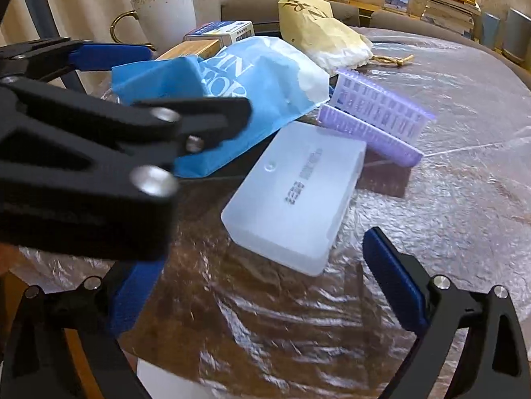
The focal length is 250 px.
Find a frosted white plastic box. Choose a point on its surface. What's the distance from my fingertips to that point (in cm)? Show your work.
Where the fingertips would meet: at (270, 232), depth ≈ 12.9 cm
Frosted white plastic box: at (295, 203), depth ≈ 12.1 cm
Ahead = object depth − fingertip depth = 12.1 − 12.9 = -0.8 cm
Right of the fingertips ≈ 1.2 cm
Down from the fingertips ≈ -1.7 cm
Straight-line distance = √(ahead² + right² + down²) = √((-0.8)² + 1.2² + (-1.7)²) = 2.2 cm
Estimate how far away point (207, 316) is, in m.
0.113
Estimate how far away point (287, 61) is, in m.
0.146
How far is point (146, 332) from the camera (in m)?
0.106
